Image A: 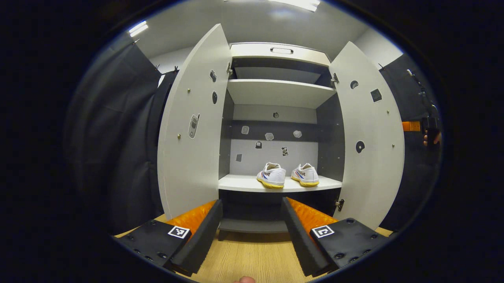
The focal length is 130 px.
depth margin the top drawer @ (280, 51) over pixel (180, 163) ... 22.3 cm.
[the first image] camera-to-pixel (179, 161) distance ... 20.5 cm.
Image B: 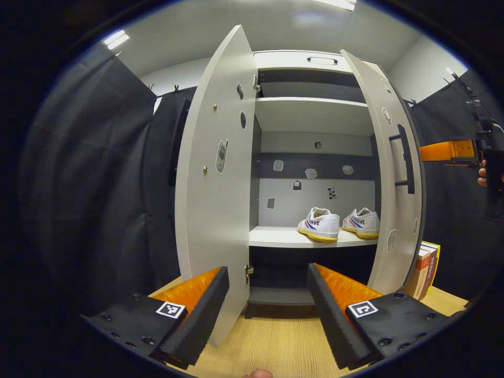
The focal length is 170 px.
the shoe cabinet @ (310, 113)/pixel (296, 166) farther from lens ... Pixel (296, 166).
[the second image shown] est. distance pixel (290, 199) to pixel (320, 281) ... 55.0 cm.
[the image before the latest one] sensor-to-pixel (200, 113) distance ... 27.9 cm.
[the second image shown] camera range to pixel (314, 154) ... 63.8 cm.
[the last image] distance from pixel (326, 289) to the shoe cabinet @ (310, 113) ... 55.1 cm.
